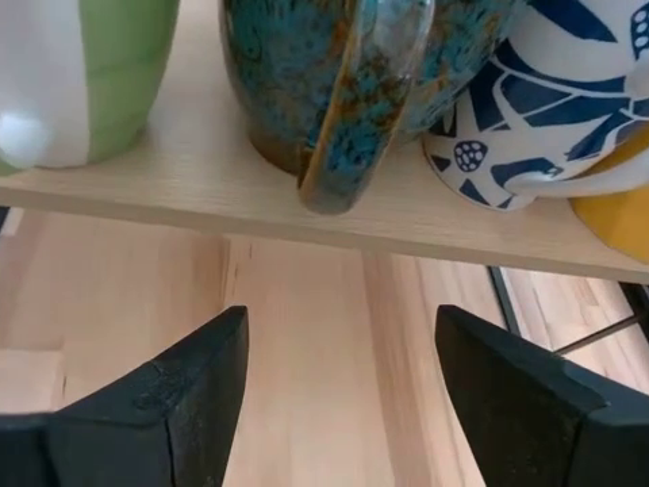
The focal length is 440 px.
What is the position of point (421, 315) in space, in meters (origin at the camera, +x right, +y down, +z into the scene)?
(0.077, 0.058, 0.353)

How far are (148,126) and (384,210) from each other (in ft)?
0.353

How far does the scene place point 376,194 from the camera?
202 mm

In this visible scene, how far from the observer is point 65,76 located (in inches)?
4.53

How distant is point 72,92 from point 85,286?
7.62 inches

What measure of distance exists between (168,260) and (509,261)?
0.727ft

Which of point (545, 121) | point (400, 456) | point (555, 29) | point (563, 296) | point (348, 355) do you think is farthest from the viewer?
point (563, 296)

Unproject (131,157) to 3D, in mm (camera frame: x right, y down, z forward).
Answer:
(-76, -34, 169)

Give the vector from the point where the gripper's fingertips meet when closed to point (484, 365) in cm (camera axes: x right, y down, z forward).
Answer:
(2.5, 0.4, -2.5)

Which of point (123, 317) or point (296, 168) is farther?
point (123, 317)

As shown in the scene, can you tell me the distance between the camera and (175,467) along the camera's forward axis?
6.0cm

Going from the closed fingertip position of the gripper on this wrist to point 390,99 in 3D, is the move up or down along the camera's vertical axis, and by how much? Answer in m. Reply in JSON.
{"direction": "up", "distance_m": 0.047}

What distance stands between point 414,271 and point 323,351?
0.375 feet

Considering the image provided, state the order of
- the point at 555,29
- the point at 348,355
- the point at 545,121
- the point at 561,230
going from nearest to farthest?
the point at 555,29 → the point at 545,121 → the point at 561,230 → the point at 348,355

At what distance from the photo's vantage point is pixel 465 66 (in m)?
0.138

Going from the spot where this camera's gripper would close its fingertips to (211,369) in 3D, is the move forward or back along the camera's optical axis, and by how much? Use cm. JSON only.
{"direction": "back", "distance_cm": 3.6}

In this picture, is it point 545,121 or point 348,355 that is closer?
point 545,121

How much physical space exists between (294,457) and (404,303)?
0.482 feet

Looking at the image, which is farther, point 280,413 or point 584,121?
point 280,413

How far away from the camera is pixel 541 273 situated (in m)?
0.421

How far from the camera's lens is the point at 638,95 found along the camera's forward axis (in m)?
0.150

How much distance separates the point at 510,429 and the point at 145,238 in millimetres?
288

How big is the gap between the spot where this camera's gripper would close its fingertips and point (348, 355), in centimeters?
21.3

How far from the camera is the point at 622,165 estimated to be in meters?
0.145

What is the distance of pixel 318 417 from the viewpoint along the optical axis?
28.2 cm

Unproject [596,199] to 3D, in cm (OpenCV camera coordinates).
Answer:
(13.7, -2.2, 22.5)

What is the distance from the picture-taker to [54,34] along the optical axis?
104 millimetres
